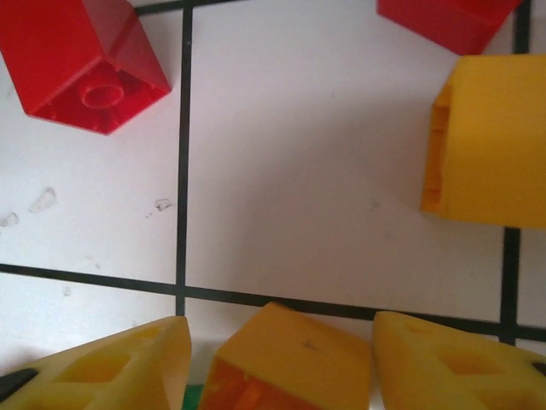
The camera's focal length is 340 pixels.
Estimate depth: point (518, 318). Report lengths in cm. About 8.8 cm
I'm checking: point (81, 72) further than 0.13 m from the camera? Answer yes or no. No
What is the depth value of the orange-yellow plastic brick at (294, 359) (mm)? About 75 mm
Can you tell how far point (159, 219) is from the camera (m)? About 0.120 m
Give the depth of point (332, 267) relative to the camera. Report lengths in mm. About 103 mm
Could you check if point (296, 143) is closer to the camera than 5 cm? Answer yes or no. No
